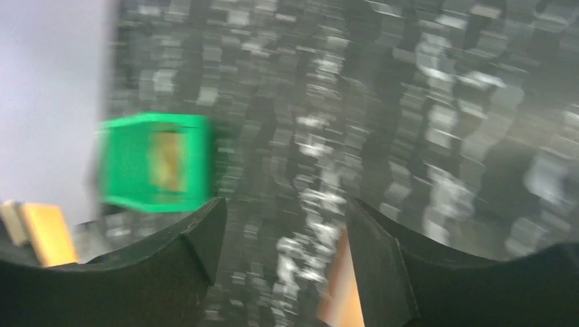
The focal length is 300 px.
**Need the camera-distance difference: the green bin located at <155, 161> minus pixel <236, 85>. Answer in mm. Just the number.**
100

**Depth difference? pixel <23, 181> vs. pixel <320, 114>. Answer in mm. Just the number.**
334

**Which object lies further away from the lens, pixel <111, 20> or pixel <247, 196>?**
pixel <111, 20>

**whats closer to the camera pixel <545, 141> or pixel <370, 146>**
pixel <545, 141>

**Checking: how far is the green bin located at <155, 161> from pixel <320, 114>, in mm? Just the number.**
314

